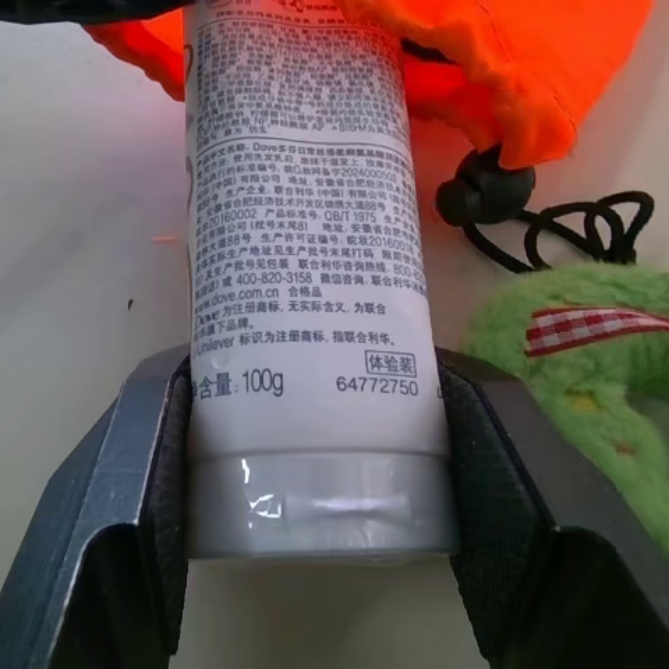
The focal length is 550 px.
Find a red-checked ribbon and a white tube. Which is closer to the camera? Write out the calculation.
Red-checked ribbon: pixel (563, 328), depth ≈ 9.9 cm
White tube: pixel (319, 438), depth ≈ 7.1 cm
Compare the depths: 7.1 < 9.9
Closer to the camera: white tube
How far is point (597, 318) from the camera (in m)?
0.097
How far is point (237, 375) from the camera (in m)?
0.076
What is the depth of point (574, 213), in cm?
13.3
